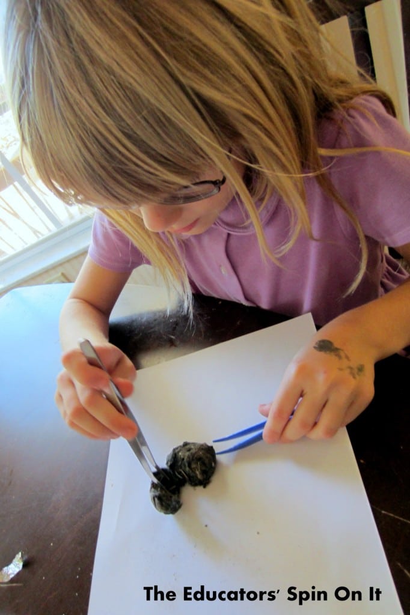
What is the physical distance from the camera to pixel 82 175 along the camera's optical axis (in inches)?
14.9

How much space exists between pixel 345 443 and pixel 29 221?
117 centimetres

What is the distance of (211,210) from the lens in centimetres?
52

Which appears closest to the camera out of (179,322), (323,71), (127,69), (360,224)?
(127,69)

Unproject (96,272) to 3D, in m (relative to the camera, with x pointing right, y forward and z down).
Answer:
(-0.18, 0.70, -0.06)

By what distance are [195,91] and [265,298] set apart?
15.0 inches

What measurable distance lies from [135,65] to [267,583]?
0.45 meters

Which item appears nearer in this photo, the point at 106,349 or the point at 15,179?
the point at 106,349

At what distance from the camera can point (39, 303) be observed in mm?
782

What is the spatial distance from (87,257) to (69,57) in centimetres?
43

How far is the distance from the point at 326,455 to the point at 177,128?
1.13ft

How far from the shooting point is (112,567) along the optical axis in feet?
1.39

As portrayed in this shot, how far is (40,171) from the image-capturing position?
0.41 m

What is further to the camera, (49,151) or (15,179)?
(15,179)

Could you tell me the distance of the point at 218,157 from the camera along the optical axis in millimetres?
381

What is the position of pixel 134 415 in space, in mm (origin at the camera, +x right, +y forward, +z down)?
(-90, 536, 139)

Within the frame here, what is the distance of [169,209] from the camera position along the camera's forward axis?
45 centimetres

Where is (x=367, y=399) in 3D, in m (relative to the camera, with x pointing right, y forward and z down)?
(0.16, 0.42, 0.09)

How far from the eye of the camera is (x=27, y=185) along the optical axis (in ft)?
3.89

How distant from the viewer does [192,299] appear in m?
0.66

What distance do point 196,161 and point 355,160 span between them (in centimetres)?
21

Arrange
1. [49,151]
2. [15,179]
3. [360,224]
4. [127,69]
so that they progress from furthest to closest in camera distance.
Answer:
[15,179]
[360,224]
[49,151]
[127,69]

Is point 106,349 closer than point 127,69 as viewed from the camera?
No
